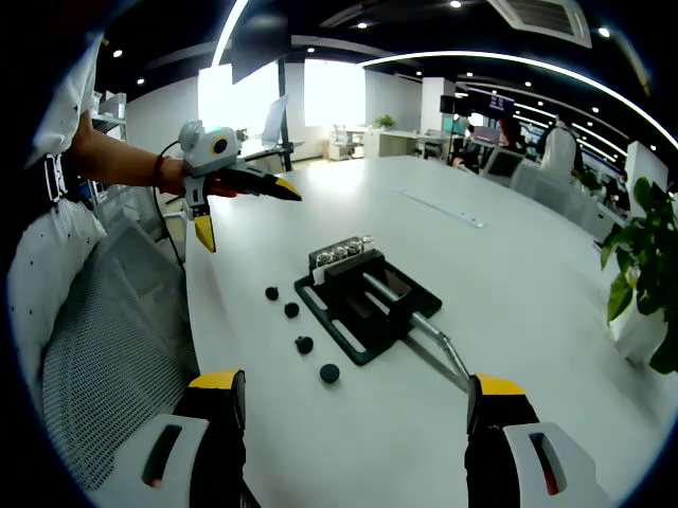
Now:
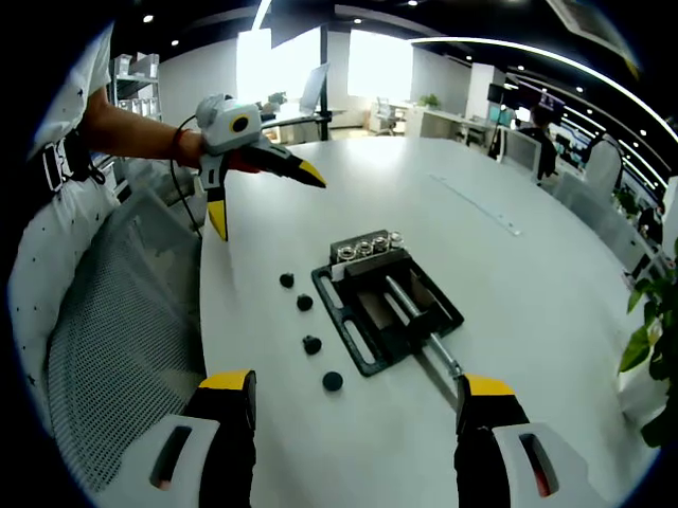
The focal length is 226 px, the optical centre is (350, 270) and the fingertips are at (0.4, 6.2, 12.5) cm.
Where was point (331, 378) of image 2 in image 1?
[328, 370]
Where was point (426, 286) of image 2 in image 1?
[401, 279]
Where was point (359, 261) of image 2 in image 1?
[337, 264]
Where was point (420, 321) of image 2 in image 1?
[399, 304]
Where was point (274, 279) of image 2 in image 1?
[260, 293]
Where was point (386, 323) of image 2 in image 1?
[369, 313]
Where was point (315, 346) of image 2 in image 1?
[307, 345]
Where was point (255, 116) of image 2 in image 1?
[233, 139]
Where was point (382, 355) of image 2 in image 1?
[372, 343]
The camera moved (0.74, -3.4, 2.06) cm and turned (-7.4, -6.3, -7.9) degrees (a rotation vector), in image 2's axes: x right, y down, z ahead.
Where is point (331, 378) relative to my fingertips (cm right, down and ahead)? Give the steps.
In image 1: (328, 370)
Lens distortion: too large to triangulate
Depth ≈ 18.9 cm
Right of the camera ≈ -1.7 cm
Down from the camera ≈ 9.9 cm
From the fingertips = (right, down, depth) - fingertips = (-1.7, 9.9, 18.9) - (0.4, 6.2, 12.5) = (-2.1, 3.7, 6.4) cm
Would closing now pinch that exact spot? no
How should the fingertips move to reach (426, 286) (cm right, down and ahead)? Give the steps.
In image 1: (401, 279)
Lens distortion: small
Corrected for the turn = (401, 279) rotated by (7.4, 6.3, 7.9) degrees = (428, 259)
Disparity in y = 259 - 286 = -27 px
Pixels from centre = 259 - 270 = -11 px
Depth = (focal length · move down - pixels from centre · move ahead) / disparity = (226 · (-3.4) - (-11) · 2.06) / (-27) = (-768.4 - (-22.66)) / (-27) = -745.74 / (-27) = 27.6 cm
Right of the camera ≈ 9.6 cm
Down from the camera ≈ 2.0 cm
From the fingertips = (right, down, depth) - fingertips = (9.6, 2.0, 27.6) - (0.4, 6.2, 12.5) = (9.2, -4.2, 15.1) cm
Would closing now pinch that exact spot? no
